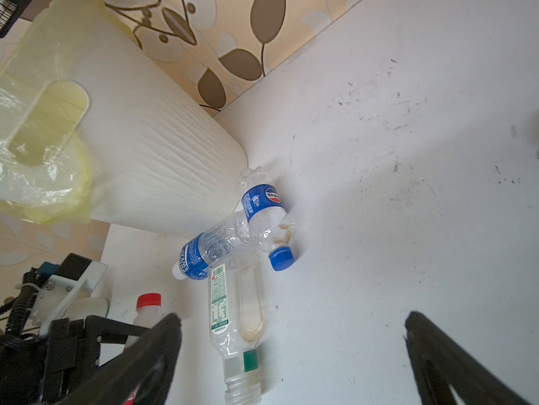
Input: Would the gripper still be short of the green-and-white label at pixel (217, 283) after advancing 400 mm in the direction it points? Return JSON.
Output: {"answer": false}
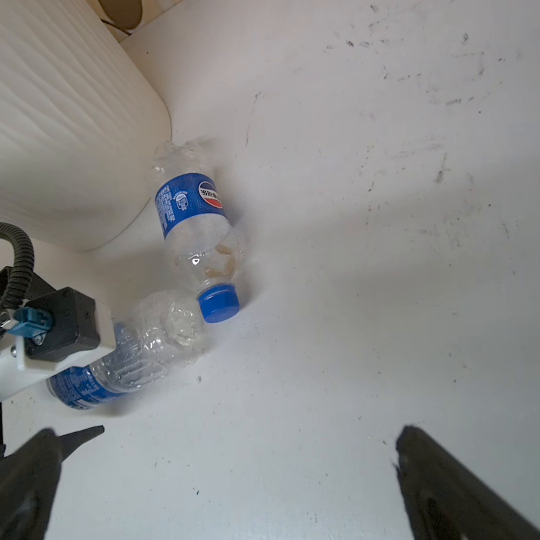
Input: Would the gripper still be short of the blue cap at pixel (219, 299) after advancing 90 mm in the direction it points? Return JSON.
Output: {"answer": true}
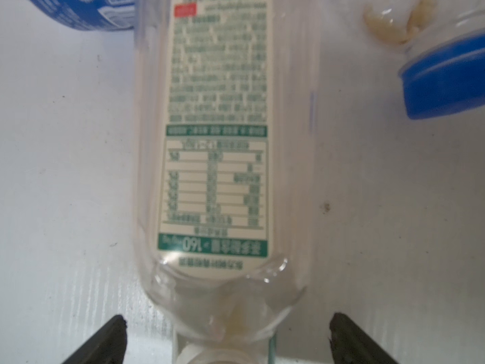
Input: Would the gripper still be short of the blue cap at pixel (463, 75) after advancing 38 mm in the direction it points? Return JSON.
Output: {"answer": false}
